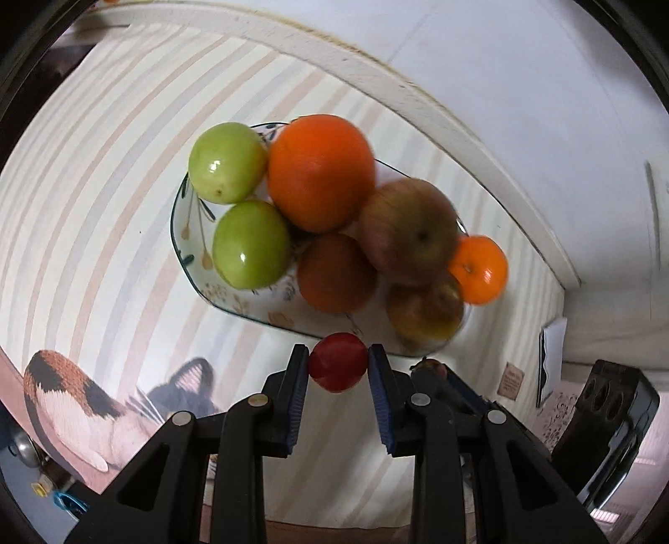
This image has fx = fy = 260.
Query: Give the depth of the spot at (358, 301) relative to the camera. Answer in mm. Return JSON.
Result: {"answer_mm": 171}
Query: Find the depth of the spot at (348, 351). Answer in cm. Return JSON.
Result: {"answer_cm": 11.7}
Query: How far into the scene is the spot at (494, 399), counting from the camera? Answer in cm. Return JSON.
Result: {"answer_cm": 28.8}
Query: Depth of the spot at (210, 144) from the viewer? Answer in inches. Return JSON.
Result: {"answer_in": 4.8}
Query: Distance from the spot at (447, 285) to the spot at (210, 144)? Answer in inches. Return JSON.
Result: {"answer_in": 7.4}
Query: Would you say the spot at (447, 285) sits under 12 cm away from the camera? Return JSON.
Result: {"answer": false}
